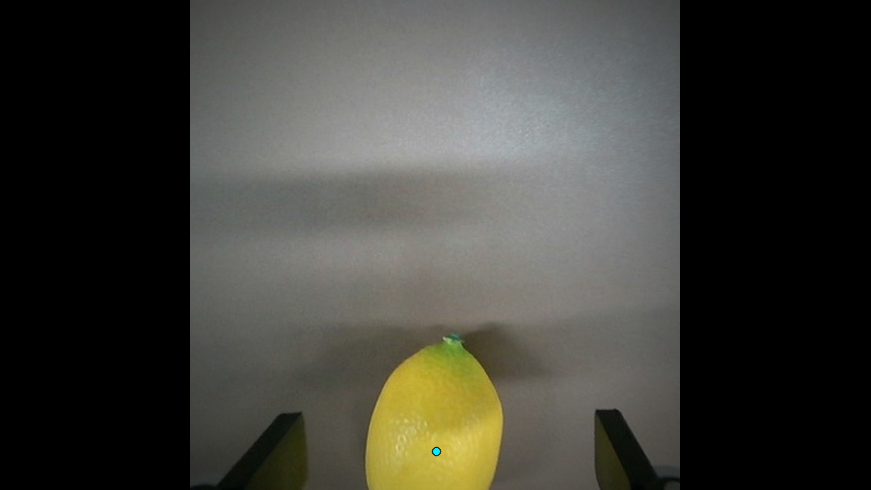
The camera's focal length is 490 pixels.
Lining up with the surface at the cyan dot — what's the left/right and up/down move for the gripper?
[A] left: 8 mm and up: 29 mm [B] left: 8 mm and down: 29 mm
B
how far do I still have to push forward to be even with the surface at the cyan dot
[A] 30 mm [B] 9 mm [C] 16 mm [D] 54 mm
A
